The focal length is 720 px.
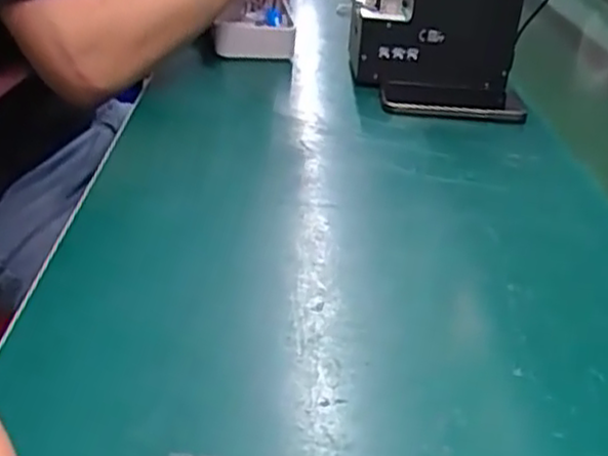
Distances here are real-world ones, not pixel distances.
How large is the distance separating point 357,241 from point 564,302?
6.19 inches

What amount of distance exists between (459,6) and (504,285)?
43.3cm

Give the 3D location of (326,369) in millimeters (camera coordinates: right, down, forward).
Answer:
(14, 81, 413)

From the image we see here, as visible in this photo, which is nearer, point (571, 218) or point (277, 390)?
point (277, 390)

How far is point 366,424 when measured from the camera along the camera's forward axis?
1.227ft

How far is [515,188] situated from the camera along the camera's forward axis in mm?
631

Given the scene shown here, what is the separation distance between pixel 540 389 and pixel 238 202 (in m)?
0.311

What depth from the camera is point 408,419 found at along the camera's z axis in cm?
37.5

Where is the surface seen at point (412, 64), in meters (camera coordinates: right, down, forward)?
(0.128, -0.190, 0.838)

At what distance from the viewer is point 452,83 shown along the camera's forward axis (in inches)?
32.91

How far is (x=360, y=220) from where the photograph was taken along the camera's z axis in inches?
22.27

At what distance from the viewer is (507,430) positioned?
1.213ft

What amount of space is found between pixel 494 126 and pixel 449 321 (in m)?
0.388

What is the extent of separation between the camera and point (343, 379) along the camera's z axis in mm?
406

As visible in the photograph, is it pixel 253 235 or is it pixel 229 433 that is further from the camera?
pixel 253 235

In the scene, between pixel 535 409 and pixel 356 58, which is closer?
pixel 535 409

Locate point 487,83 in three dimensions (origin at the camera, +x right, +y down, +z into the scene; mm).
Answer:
(216, -170, 835)

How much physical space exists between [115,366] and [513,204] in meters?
0.352

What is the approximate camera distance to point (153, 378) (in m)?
0.405

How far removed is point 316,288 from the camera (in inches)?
18.92

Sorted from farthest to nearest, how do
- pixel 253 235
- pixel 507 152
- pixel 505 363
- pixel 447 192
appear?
pixel 507 152 → pixel 447 192 → pixel 253 235 → pixel 505 363

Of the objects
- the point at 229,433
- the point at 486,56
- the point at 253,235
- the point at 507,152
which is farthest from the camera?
the point at 486,56

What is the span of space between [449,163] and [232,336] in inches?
12.73
